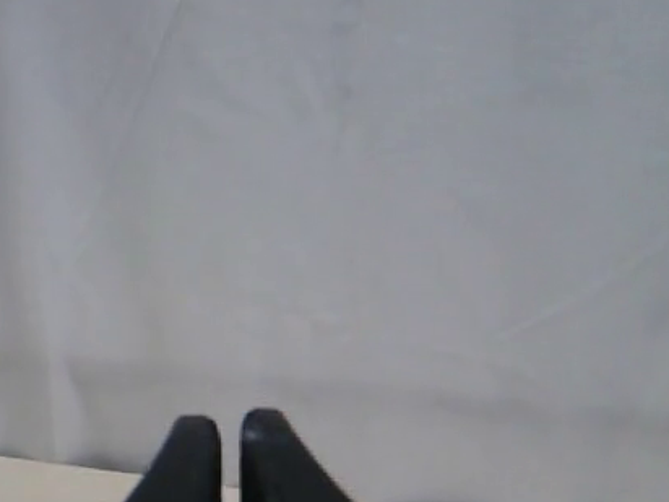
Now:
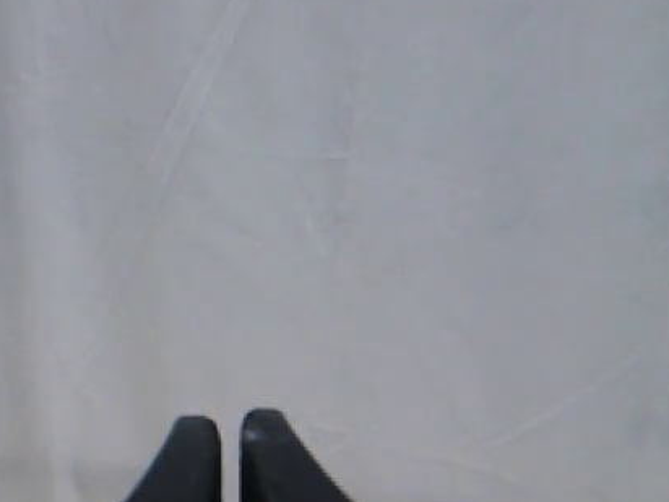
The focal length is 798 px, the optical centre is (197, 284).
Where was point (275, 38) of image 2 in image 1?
out of view
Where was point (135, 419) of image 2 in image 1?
[130, 314]
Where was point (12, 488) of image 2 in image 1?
[5, 383]
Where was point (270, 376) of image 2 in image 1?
[270, 268]
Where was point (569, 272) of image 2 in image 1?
[595, 153]
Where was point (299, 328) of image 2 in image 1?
[301, 218]
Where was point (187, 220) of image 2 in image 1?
[181, 100]
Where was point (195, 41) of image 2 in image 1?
out of view
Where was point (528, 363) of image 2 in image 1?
[545, 252]
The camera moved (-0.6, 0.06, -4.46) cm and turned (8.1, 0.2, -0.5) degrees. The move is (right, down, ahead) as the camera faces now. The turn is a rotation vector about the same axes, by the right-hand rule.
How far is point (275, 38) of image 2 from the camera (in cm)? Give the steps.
Match in image 1: out of view, so can't triangulate
Estimated depth ≈ 68.9 cm
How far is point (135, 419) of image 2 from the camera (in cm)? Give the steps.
Match in image 1: (130, 314)
Lens distortion: small
With the camera's turn undone = (130, 314) rotated by (-8.1, -0.2, 0.5) degrees = (125, 428)
Shift in x = 125 − 135 = -10 px
Pixels from centre = 125 − 197 = -72 px
Depth = (focal length × move right − pixels from centre × move ahead) / shift = (798 × (-0.6) − (-72) × (-4.46)) / (-10) = (-478.8 − 321.12) / (-10) = -799.92 / (-10) = 80.0 cm
